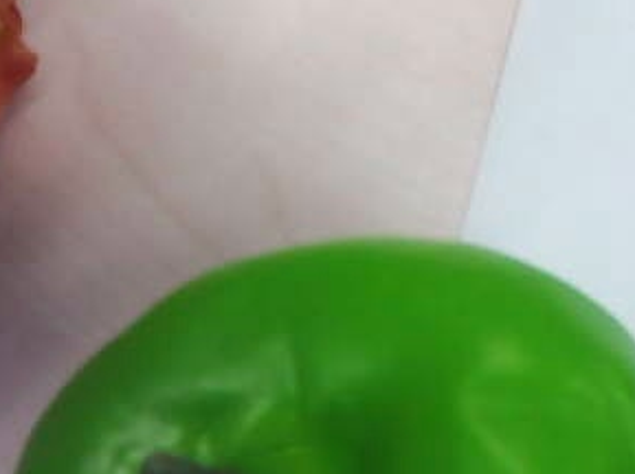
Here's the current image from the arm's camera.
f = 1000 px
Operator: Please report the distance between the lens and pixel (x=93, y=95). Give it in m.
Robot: 0.195
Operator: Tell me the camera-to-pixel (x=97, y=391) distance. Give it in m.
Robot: 0.098
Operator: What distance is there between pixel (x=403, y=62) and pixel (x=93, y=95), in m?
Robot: 0.059
